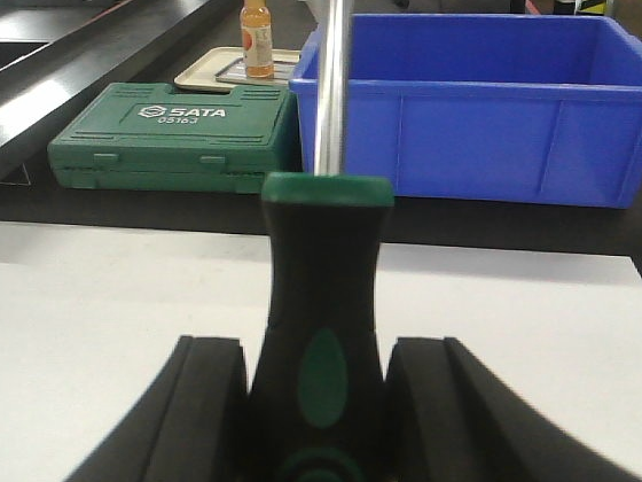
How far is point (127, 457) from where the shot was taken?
0.256ft

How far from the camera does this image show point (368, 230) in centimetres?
9.6

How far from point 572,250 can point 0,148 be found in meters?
0.777

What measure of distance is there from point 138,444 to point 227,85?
1163mm

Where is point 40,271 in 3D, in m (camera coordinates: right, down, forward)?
(-0.369, 0.040, 0.752)

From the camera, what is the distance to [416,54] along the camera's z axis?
3.264 ft

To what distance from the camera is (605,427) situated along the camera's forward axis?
536 mm

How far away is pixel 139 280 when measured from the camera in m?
0.732

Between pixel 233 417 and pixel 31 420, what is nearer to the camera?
pixel 233 417

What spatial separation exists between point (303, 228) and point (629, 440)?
0.546m

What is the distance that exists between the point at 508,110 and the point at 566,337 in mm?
280

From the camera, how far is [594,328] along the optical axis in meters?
0.640

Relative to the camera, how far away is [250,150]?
0.788m

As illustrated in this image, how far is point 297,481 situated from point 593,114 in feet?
2.328

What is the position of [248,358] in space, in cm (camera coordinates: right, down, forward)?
(-7.8, 12.6, 61.3)

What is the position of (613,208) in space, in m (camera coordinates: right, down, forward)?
(0.396, -0.045, 0.774)

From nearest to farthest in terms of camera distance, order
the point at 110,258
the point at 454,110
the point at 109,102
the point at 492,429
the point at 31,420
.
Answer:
the point at 492,429
the point at 31,420
the point at 454,110
the point at 110,258
the point at 109,102

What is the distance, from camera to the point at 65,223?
844 mm

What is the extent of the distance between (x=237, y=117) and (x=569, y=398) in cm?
59.3

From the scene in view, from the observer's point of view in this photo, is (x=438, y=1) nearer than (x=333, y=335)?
No

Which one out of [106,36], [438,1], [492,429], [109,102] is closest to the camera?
[492,429]

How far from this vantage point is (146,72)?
3.955ft

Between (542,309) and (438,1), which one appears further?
(438,1)
